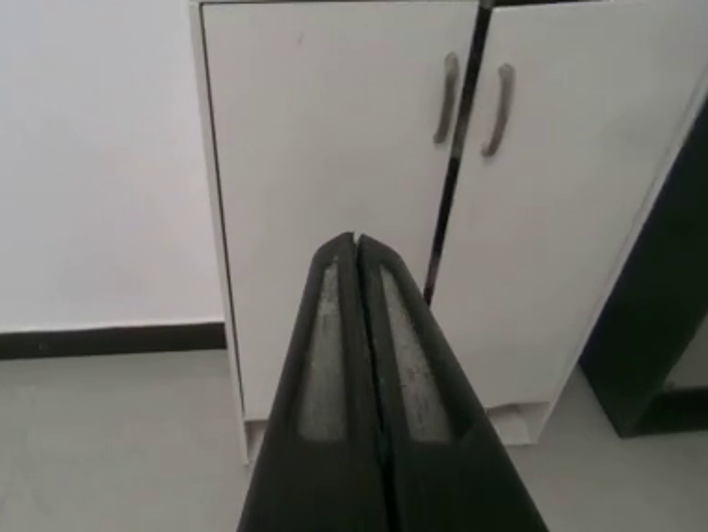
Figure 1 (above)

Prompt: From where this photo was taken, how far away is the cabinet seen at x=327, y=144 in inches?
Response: 21.3 inches

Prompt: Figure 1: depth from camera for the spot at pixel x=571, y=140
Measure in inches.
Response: 23.2 inches

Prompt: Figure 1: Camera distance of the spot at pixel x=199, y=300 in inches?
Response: 38.7 inches

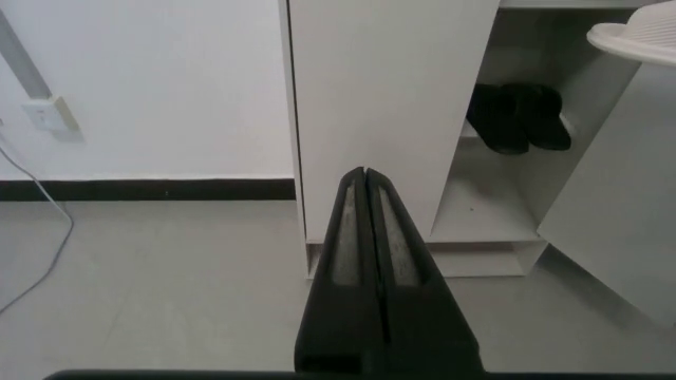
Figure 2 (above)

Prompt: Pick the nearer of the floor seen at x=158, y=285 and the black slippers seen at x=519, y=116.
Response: The black slippers

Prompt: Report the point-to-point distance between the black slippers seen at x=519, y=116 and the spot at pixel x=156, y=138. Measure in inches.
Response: 27.4 inches

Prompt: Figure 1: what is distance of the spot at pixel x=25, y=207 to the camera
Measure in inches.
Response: 32.2 inches

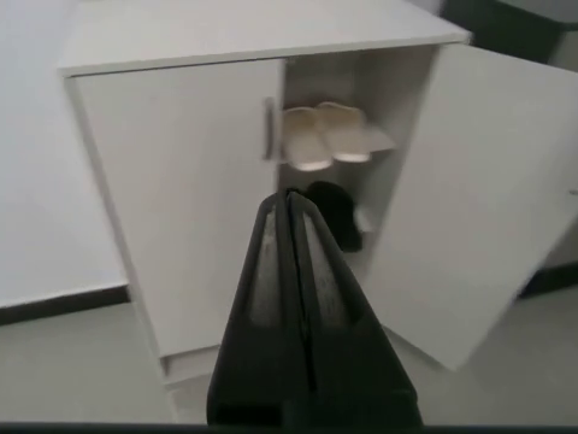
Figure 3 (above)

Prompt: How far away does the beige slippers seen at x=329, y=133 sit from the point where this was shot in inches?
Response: 24.4 inches

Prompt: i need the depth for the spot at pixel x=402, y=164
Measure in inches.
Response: 24.2 inches

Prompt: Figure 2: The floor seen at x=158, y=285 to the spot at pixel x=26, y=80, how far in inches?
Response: 17.6 inches

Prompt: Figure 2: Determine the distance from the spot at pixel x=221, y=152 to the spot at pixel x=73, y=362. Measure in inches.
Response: 17.9 inches

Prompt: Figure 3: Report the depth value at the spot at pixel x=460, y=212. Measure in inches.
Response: 23.1 inches

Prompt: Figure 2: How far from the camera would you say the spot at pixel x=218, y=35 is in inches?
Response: 23.6 inches

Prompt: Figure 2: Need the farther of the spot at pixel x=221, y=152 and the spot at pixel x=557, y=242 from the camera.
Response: The spot at pixel x=221, y=152

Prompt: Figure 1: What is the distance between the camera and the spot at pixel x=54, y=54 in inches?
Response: 27.3 inches

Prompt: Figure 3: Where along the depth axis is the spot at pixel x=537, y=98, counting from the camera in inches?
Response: 17.9 inches

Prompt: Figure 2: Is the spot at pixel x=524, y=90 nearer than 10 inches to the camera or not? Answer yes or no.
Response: No

